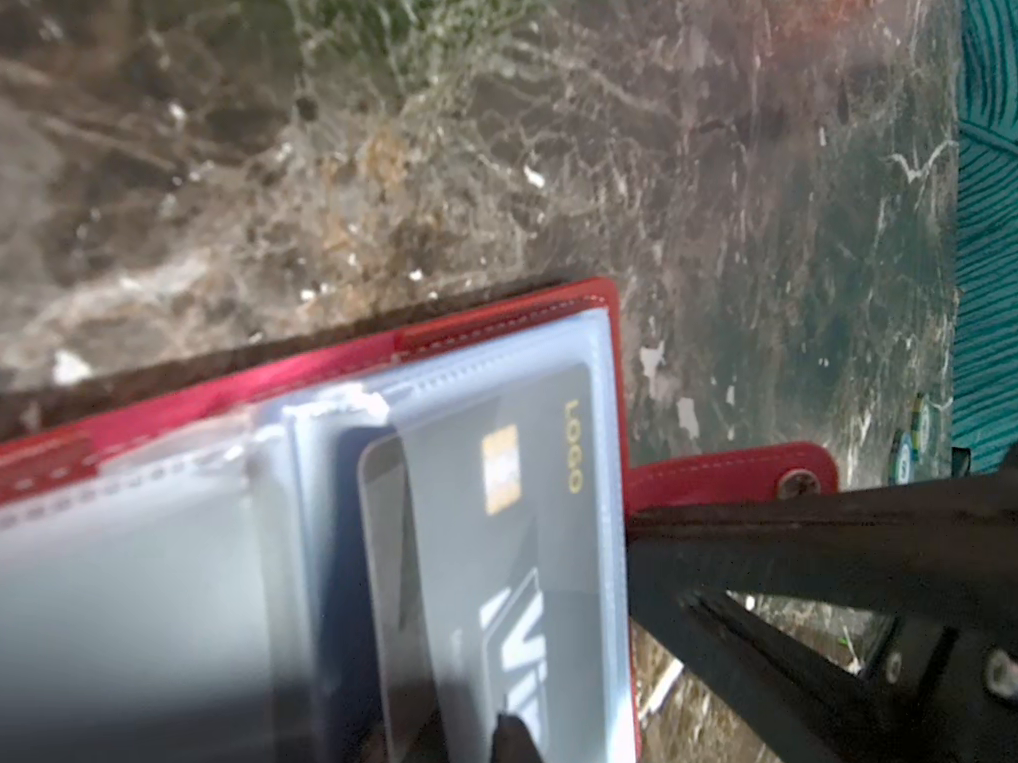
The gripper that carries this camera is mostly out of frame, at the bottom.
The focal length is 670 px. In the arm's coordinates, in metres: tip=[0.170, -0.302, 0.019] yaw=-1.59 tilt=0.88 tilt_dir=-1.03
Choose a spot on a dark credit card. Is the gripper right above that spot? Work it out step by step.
Dark credit card: at (532, 539)
Going straight down, the gripper lands at: (428, 758)
Gap right in the picture ≈ 0.023 m
Gap up in the picture ≈ 0.024 m
Picture right, in the arm's axes = (cos(yaw), sin(yaw)) = (cos(-1.59), sin(-1.59)) = (-0.019, -1.000)
Picture up, in the arm's axes = (-sin(yaw), cos(yaw)) = (1.000, -0.019)
Move = gap right * picture right + gap up * picture up = 0.023 * (-0.019, -1.000) + 0.024 * (1.000, -0.019) = (0.024, -0.023) m
New position = tip + move = (0.170, -0.302) + (0.024, -0.023) = (0.194, -0.325) m
Length of the move = sqrt(0.024^2 + (-0.023)^2) = 0.033 m
Lined up (within 0.02 m)? 0.033 >= 0.02, so no
